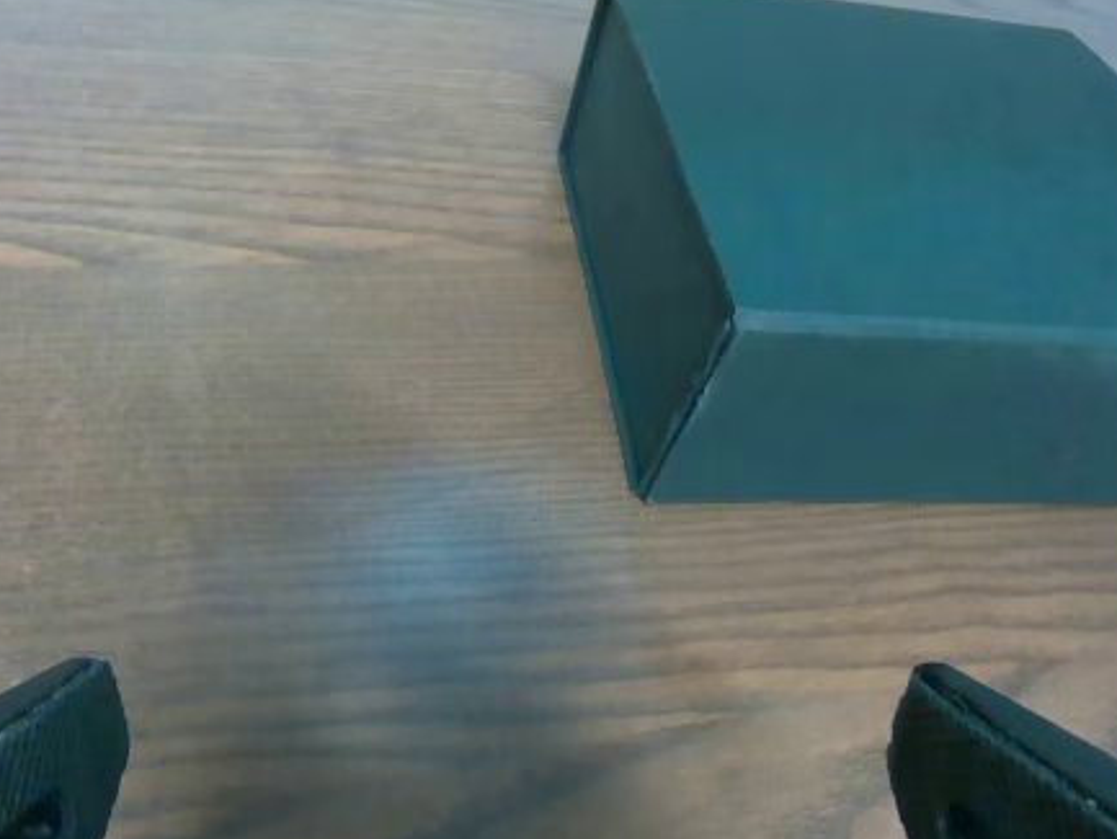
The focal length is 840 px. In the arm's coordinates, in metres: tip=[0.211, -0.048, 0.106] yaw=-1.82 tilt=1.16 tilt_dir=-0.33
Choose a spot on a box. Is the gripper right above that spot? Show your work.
Box: at (950, 300)
Going straight down, the gripper lands: below the image
Offset right in the image ≈ 0.123 m
Offset up in the image ≈ 0.125 m
Image right, in the arm's axes = (cos(yaw), sin(yaw)) = (cos(-1.82), sin(-1.82)) = (-0.247, -0.969)
Image up, in the arm's axes = (-sin(yaw), cos(yaw)) = (0.969, -0.247)
Move = offset right · image right + offset up · image up = 0.123 · (-0.247, -0.969) + 0.125 · (0.969, -0.247) = (0.091, -0.150) m
New position = tip + move = (0.211, -0.048) + (0.091, -0.150) = (0.302, -0.198) m
Length of the move = √(0.091² + (-0.150)²) = 0.175 m
Lined up (within 0.02 m)? 0.175 ≥ 0.02, so no
